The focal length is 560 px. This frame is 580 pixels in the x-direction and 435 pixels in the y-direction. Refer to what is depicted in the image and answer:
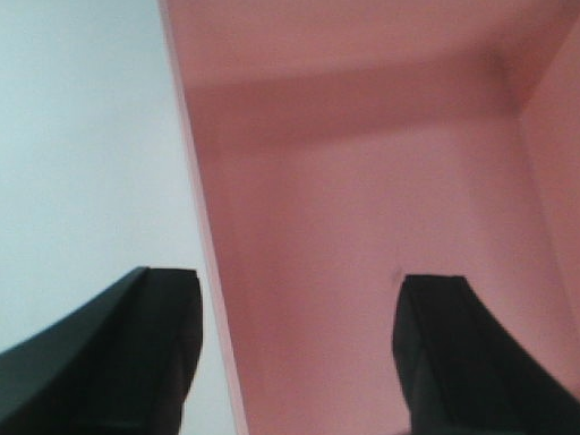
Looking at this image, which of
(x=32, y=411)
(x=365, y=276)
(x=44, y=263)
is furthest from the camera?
(x=365, y=276)

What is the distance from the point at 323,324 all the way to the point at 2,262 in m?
0.166

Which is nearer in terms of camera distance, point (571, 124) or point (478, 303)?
point (478, 303)

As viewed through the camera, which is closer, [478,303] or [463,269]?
[478,303]

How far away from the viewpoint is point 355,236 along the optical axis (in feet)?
1.075

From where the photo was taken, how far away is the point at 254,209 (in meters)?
0.309

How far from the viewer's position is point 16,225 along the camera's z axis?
0.915 feet

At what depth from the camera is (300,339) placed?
0.308 m

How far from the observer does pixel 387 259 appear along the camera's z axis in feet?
1.090

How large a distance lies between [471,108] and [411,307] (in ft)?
0.916

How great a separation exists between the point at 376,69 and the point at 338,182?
0.236 feet

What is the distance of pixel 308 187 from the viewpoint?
1.052ft

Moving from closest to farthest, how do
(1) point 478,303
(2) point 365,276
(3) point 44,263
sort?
(1) point 478,303 < (3) point 44,263 < (2) point 365,276

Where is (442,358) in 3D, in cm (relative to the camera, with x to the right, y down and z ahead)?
(2.4, 2.2, 8.9)

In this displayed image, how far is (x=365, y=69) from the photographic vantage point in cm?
33.0

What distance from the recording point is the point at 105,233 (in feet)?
0.925

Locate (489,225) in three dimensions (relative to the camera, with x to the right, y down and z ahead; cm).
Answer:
(12.3, 0.5, 34.8)

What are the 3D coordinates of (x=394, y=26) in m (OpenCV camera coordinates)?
(0.054, -0.099, 0.289)

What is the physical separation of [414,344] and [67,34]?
26.8 centimetres

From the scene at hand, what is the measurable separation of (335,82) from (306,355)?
0.159 m

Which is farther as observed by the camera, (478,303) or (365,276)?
(365,276)

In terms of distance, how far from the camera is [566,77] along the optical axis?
31.4 centimetres
